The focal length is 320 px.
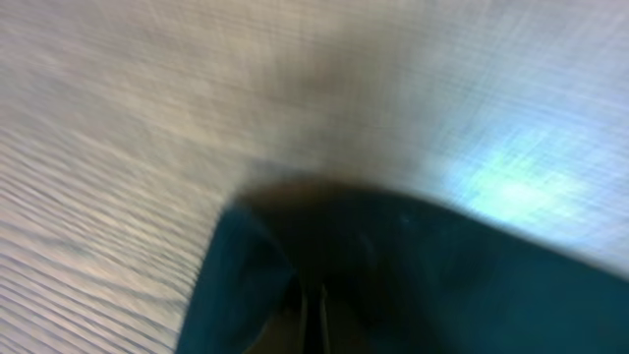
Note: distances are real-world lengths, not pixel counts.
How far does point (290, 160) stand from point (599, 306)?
0.14 meters

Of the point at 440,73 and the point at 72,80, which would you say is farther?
the point at 72,80

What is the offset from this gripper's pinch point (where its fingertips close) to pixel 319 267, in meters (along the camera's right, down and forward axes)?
(0.003, 0.008, 0.052)

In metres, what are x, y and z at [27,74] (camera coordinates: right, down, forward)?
(-0.161, -0.058, 0.176)

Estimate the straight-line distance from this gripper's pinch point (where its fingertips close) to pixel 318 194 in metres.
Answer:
0.06

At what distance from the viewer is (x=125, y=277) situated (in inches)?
6.60

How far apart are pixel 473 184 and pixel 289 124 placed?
0.08 meters

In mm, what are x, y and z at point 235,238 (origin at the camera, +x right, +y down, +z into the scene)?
(-39, 29, 153)

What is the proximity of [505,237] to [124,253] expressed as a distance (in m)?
0.18

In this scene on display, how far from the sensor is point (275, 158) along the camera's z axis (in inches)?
5.84

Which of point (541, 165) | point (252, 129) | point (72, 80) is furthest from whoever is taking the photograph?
point (72, 80)

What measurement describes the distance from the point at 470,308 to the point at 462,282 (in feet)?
0.04

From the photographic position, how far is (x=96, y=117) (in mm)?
168

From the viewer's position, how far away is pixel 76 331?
176mm

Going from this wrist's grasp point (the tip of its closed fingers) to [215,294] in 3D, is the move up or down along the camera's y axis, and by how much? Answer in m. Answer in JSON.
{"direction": "down", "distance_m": 0.024}

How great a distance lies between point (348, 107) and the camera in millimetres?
141

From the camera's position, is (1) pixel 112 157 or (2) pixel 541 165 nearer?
(2) pixel 541 165

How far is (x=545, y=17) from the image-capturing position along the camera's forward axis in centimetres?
12.4

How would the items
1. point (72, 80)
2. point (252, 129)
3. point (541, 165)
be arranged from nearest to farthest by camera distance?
1. point (541, 165)
2. point (252, 129)
3. point (72, 80)

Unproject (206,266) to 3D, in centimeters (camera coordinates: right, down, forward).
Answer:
(-5.4, 4.4, 15.7)

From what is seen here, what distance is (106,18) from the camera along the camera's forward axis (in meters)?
0.17

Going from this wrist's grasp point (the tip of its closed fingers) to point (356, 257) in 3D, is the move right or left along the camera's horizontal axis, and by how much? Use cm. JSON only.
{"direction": "right", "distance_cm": 1.9}

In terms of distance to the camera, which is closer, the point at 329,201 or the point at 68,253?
the point at 329,201

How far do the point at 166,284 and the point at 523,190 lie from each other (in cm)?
17.1

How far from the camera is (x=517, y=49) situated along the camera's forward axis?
0.13m

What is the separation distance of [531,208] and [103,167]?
8.03 inches

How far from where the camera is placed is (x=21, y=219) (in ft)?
0.59
